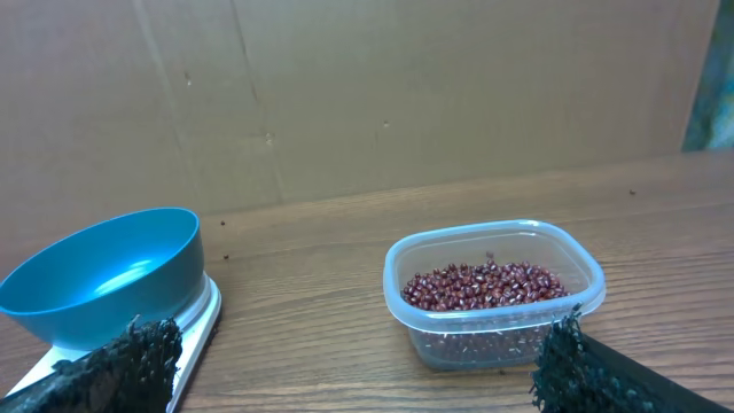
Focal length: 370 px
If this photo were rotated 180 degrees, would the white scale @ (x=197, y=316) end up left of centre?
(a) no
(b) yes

a

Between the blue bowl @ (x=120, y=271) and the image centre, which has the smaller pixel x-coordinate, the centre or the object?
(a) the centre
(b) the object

b

